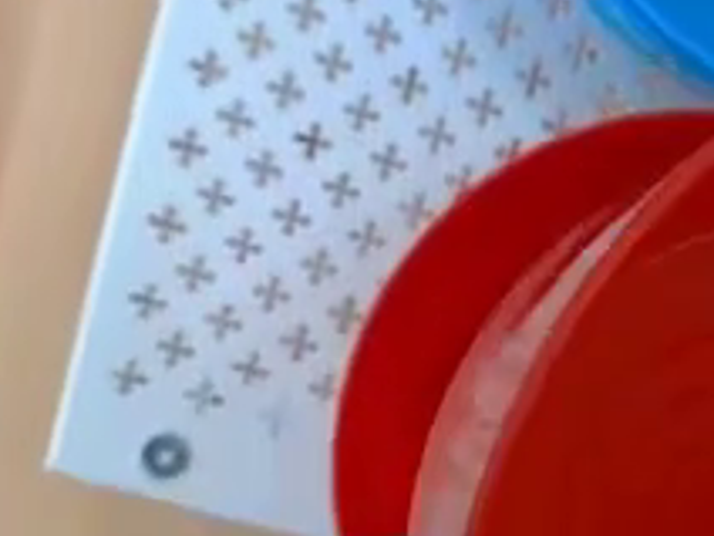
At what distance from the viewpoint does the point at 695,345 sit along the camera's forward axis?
14.2 cm

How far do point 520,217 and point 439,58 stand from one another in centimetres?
5.2

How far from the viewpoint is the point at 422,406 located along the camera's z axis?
194 mm

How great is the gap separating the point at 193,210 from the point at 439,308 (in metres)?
0.061

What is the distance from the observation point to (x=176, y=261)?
224 mm

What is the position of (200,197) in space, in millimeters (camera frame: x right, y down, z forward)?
(-32, -14, 224)

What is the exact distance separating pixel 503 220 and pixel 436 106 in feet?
0.152

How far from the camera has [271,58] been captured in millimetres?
226

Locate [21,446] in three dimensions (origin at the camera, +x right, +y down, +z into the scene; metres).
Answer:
(-0.111, 0.059, 0.355)

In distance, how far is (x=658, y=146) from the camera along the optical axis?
0.609 feet

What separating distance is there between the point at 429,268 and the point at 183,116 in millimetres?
66

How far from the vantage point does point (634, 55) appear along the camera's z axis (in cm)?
22.9

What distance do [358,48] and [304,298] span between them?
5.1 centimetres

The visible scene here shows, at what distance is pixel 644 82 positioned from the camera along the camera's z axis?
229 millimetres

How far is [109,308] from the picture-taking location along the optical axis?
8.78 inches

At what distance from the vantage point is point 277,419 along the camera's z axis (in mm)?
224

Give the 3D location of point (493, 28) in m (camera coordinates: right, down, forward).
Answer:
(0.027, -0.047, 0.228)
